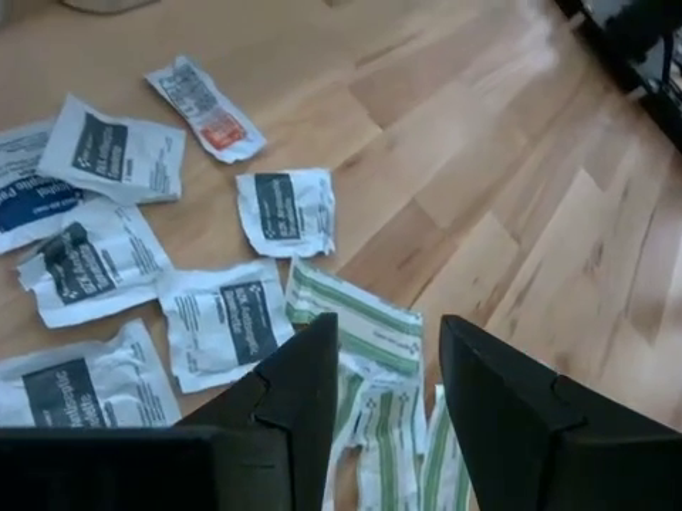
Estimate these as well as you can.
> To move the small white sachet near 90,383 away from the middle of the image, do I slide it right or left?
left
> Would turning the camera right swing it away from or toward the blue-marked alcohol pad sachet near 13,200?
away from
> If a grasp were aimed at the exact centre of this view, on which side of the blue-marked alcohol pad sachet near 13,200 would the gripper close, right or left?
right
